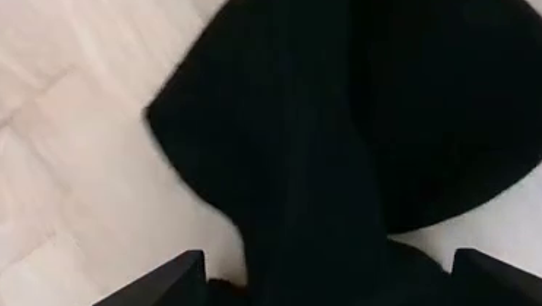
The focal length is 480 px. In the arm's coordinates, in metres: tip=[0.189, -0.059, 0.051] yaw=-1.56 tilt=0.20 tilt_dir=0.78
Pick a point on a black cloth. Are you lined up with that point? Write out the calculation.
Black cloth: pixel (374, 141)
Going straight down, the gripper lands at: (333, 212)
Gap right in the picture ~ 0.013 m
Gap up in the picture ~ 0.023 m
Picture right, in the arm's axes = (cos(yaw), sin(yaw)) = (cos(-1.56), sin(-1.56)) = (0.011, -1.000)
Picture up, in the arm's axes = (-sin(yaw), cos(yaw)) = (1.000, 0.011)
Move = gap right * picture right + gap up * picture up = 0.013 * (0.011, -1.000) + 0.023 * (1.000, 0.011) = (0.023, -0.013) m
Target = tip + move = (0.189, -0.059) + (0.023, -0.013) = (0.212, -0.072) m
Distance to move = sqrt(0.023**2 + (-0.013)**2) = 0.026 m
Lined up (within 0.02 m)? 0.026 >= 0.02, so no
